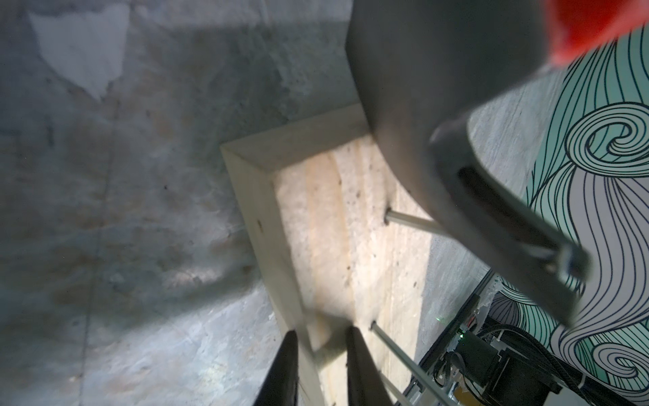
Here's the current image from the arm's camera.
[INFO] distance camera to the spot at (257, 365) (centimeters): 12
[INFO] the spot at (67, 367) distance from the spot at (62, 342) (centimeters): 1
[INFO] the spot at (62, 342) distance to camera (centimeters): 7
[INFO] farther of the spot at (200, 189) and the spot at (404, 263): spot at (404, 263)
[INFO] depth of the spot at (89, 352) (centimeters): 7
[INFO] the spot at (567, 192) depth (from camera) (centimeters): 46
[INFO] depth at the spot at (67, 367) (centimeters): 7
